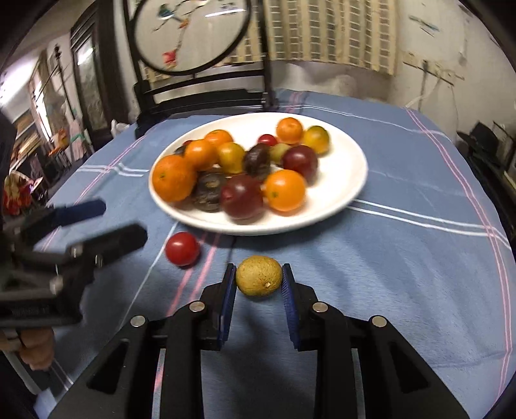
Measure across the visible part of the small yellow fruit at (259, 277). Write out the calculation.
True size: about 2.5 cm
Edges: (259, 255), (259, 296)
Apparent size = 296 - 255 = 41 px
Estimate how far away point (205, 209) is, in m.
0.19
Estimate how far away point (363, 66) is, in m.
0.57
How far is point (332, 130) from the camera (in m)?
0.25
